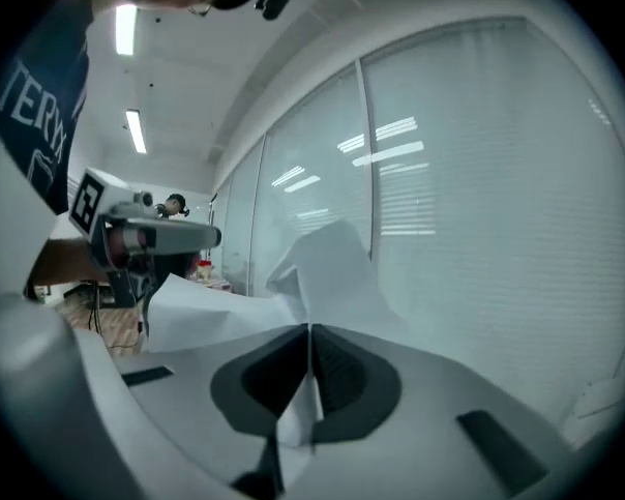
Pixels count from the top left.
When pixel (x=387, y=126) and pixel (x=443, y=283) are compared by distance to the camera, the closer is pixel (x=443, y=283).
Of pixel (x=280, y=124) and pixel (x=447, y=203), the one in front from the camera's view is pixel (x=447, y=203).
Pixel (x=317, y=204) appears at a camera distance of 81 centimeters.
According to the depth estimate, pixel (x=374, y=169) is 59 centimeters from the camera.
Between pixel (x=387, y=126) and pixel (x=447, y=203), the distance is 42 centimeters.
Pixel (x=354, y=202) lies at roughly 65 centimeters from the camera.
